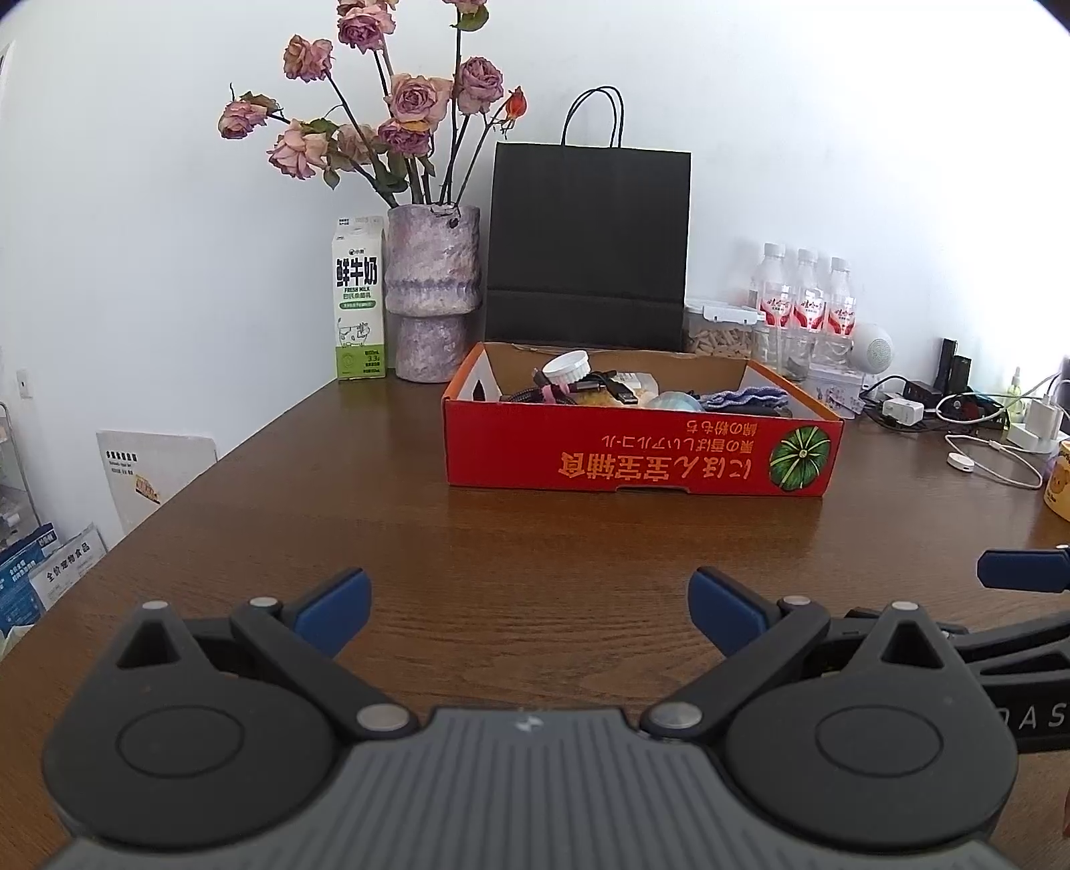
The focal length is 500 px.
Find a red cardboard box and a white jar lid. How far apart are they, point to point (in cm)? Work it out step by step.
Red cardboard box: pixel (510, 445), depth: about 36.6 cm
White jar lid: pixel (570, 367), depth: about 41.6 cm
Gap across the image: about 8.1 cm
Depth gap = 41.6 - 36.6 = 5.0 cm
Total distance = sqrt(gap across the image^2 + depth gap^2) = sqrt(8.1^2 + 5.0^2) = 9.5 cm
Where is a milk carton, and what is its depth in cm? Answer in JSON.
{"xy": [358, 237], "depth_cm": 60.8}
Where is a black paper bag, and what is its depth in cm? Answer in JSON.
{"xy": [588, 227], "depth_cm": 57.7}
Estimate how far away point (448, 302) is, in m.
0.612
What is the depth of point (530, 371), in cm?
57.1
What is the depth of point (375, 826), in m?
0.038
